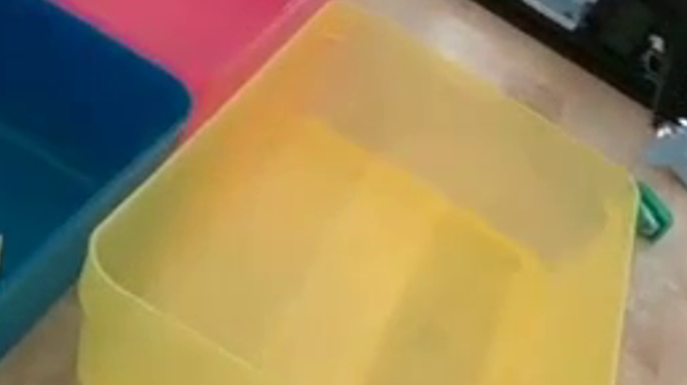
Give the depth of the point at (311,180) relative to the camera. about 449 mm
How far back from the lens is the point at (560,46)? about 706 mm
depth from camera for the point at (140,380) about 281 mm
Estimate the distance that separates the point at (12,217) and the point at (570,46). about 492 mm
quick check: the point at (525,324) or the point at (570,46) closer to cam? the point at (525,324)
